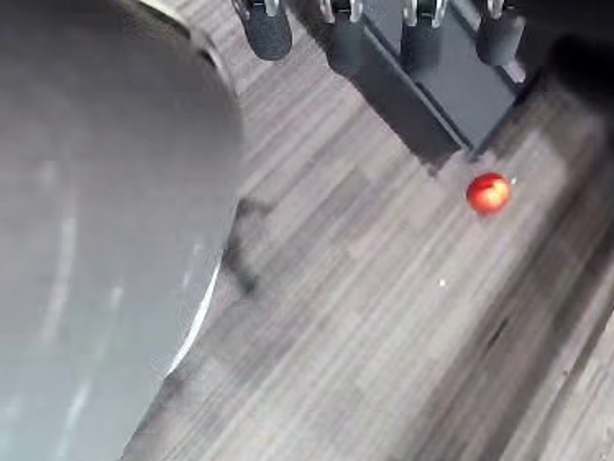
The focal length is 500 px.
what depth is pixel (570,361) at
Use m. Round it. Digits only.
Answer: 0.77
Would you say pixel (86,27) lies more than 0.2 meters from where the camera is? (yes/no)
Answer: No
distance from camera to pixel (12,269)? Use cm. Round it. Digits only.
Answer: 9
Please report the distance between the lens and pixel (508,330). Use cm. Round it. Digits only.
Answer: 74
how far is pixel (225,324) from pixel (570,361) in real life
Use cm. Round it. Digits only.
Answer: 55
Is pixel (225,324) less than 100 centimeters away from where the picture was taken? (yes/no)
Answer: Yes
